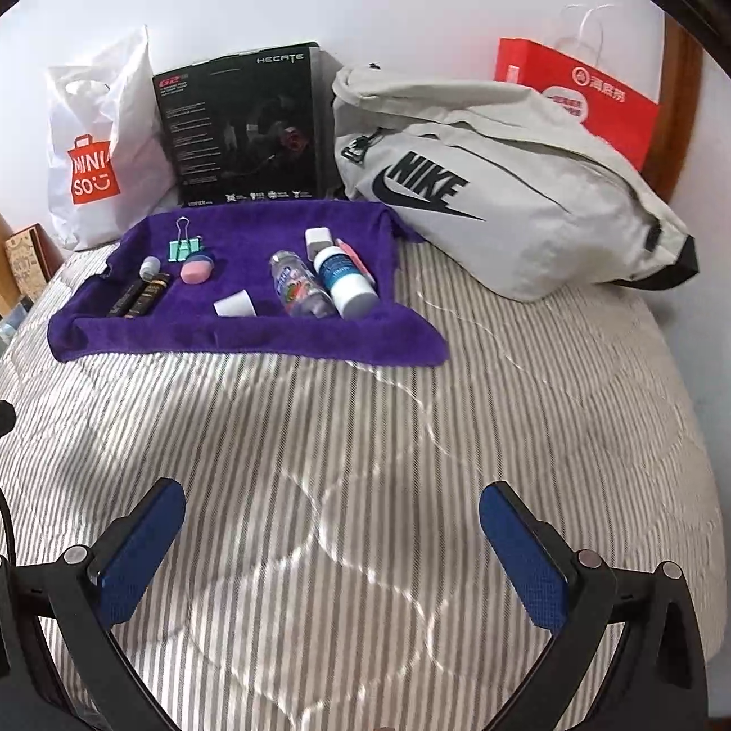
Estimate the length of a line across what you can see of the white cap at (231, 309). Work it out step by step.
True span ≈ 3.1 cm
Edge pixels: (218, 316), (251, 301)
Span in pixels = sqrt((251 - 218)^2 + (316 - 301)^2) = 36 px
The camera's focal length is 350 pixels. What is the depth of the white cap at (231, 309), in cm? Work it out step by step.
Depth = focal length * true span / span in pixels = 350 * 3.1 / 36 = 30.1 cm
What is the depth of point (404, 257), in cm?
36.1
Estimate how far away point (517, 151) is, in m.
0.231
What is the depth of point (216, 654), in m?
0.159
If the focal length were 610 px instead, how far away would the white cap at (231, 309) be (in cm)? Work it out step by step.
Depth = focal length * true span / span in pixels = 610 * 3.1 / 36 = 52.5 cm
